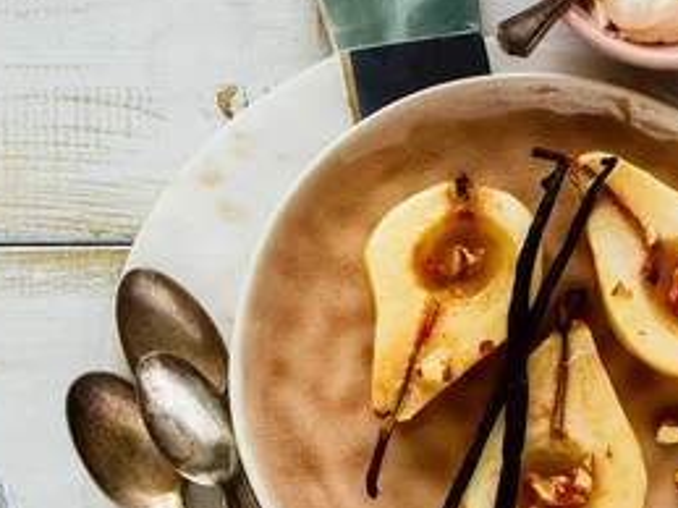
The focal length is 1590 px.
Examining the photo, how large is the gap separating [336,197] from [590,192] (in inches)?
5.5

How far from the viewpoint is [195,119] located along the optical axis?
91 centimetres

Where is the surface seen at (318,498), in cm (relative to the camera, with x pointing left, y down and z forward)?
(1, 13, 86)

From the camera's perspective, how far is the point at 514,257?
81 cm

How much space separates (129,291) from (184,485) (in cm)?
11

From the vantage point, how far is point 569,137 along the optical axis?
859 mm

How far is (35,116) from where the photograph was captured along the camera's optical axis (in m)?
0.91

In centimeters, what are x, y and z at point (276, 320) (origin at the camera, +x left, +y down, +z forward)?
(3, 4, 86)

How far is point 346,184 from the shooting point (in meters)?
0.86

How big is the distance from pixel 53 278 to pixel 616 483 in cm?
33

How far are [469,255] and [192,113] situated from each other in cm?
19

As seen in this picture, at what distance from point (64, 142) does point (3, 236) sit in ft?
0.21

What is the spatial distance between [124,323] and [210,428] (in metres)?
0.07

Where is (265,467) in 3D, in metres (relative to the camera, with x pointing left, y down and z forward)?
(0.04, 0.11, 0.84)

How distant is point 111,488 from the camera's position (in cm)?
86

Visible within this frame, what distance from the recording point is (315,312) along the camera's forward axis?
0.86 meters

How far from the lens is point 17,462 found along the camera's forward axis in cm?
90

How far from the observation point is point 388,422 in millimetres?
812
